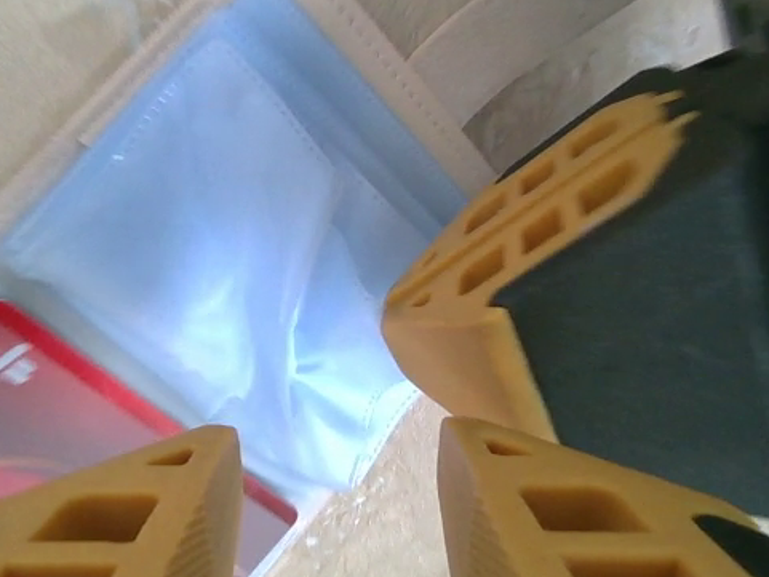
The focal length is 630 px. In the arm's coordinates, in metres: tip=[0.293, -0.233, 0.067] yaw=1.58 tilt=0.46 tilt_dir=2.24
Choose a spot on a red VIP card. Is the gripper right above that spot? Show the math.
Red VIP card: pixel (10, 411)
Going straight down, the gripper lands at: (251, 332)
Error right in the image: about -0.050 m
Error up in the image: about -0.011 m
Image right, in the arm's axes = (cos(yaw), sin(yaw)) = (cos(1.58), sin(1.58)) = (-0.009, 1.000)
Image up, in the arm's axes = (-sin(yaw), cos(yaw)) = (-1.000, -0.009)
Move = error right * image right + error up * image up = -0.050 * (-0.009, 1.000) + (-0.011) * (-1.000, -0.009) = (0.011, -0.050) m
Target = tip + move = (0.293, -0.233) + (0.011, -0.050) = (0.304, -0.283) m
Length of the move = sqrt(0.011^2 + (-0.050)^2) = 0.051 m
Lined up (within 0.02 m)? 0.051 >= 0.02, so no
